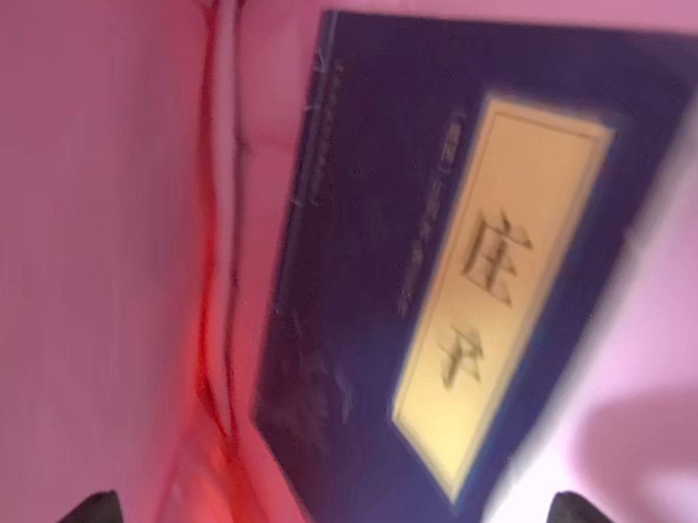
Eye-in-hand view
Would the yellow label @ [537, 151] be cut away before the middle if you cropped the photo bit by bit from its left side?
No.
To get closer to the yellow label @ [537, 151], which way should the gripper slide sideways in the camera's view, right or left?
Right.
